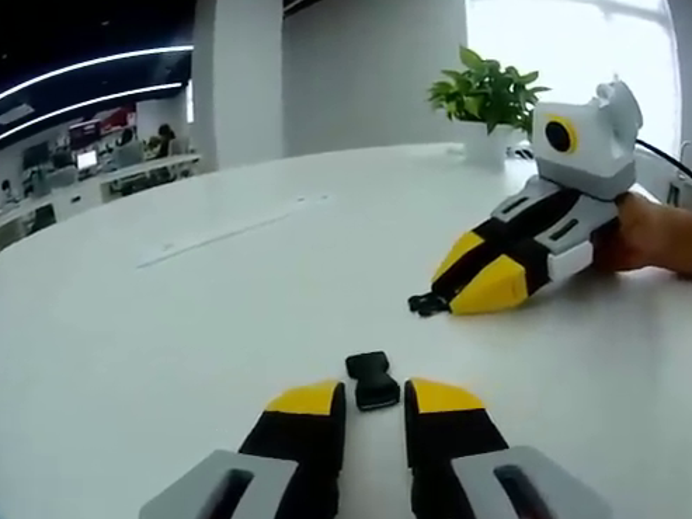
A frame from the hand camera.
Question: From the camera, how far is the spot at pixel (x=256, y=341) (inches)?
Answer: 6 inches

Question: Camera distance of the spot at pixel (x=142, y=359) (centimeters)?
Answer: 14 centimeters

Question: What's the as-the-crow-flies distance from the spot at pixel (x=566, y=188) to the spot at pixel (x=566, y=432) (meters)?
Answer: 0.16 meters

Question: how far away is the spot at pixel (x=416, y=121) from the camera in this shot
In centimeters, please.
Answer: 225 centimeters

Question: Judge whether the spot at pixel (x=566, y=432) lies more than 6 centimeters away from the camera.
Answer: yes

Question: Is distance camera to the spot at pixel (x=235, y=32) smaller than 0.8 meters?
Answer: no

